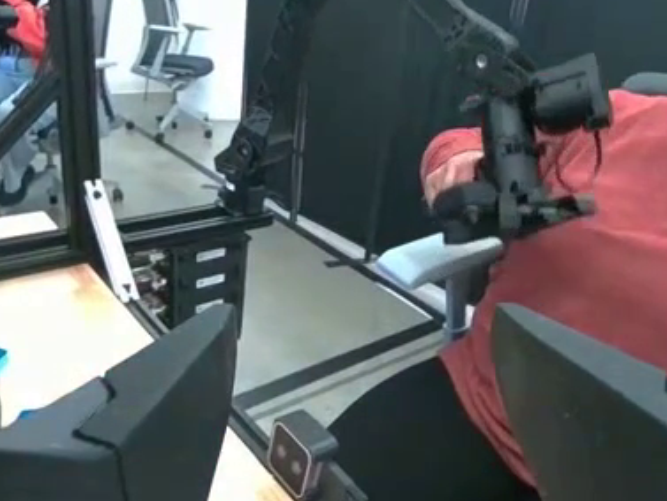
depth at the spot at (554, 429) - 3 in
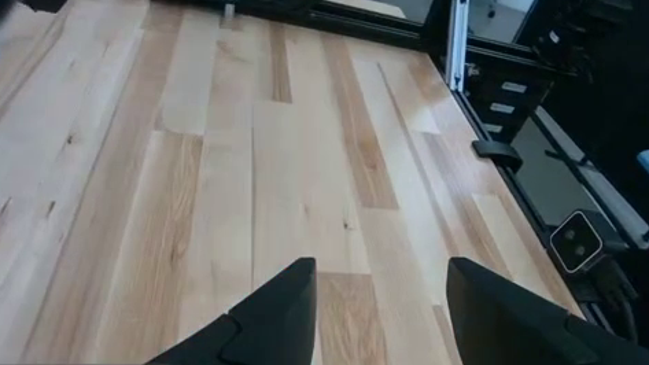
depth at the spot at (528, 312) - 3 in
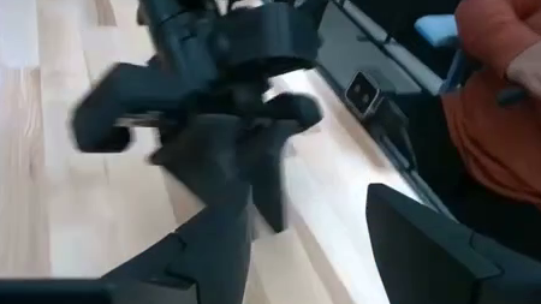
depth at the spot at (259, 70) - 9 in
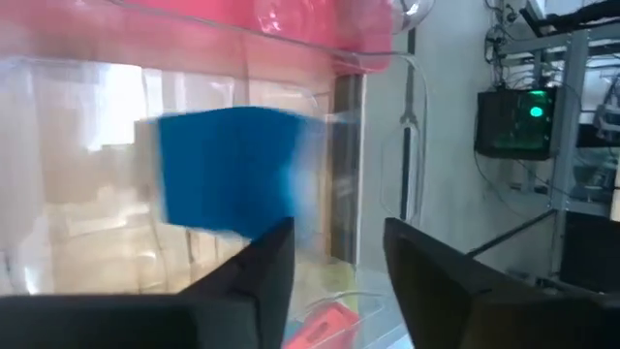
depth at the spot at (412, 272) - 3 in
